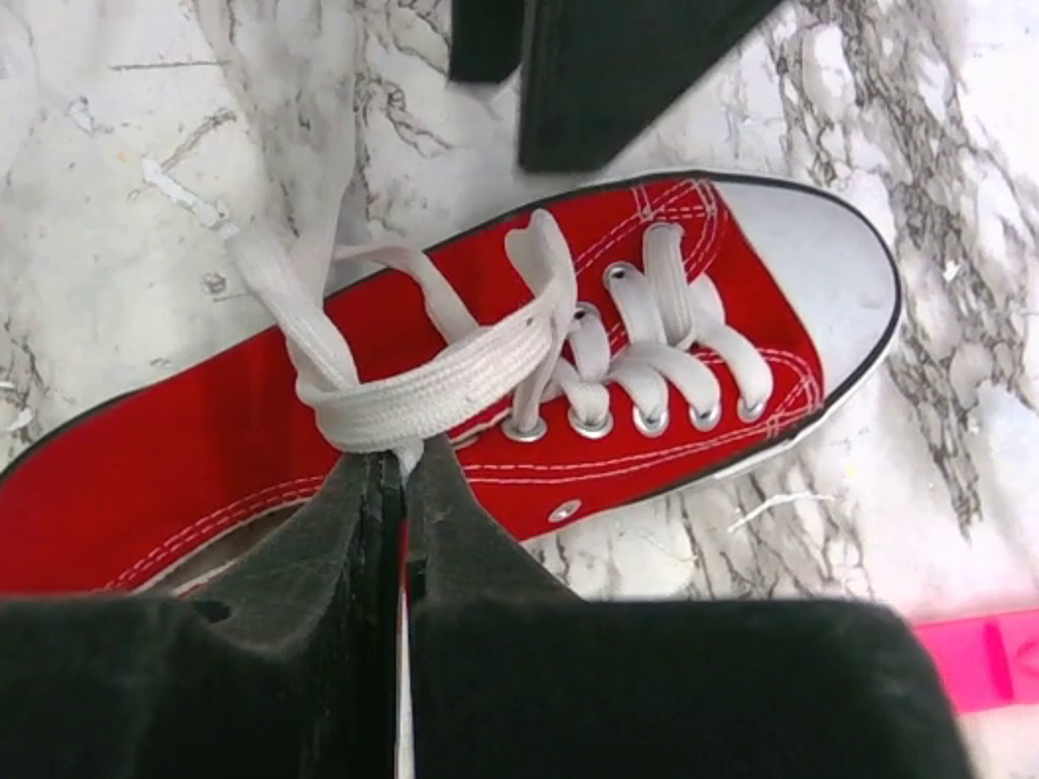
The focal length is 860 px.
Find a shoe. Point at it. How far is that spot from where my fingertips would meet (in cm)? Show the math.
Where the fingertips would meet: at (408, 447), depth: about 14.9 cm
Shoe: at (702, 283), depth: about 22.0 cm
Ahead = object depth - fingertip depth = 22.0 - 14.9 = 7.1 cm
Right of the fingertips: about 7.3 cm
Down from the fingertips: about -3.3 cm
Straight-line distance = sqrt(ahead^2 + right^2 + down^2) = sqrt(7.1^2 + 7.3^2 + (-3.3)^2) = 10.7 cm
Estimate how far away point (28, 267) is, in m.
0.215
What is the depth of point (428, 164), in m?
0.254
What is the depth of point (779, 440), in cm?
22.2
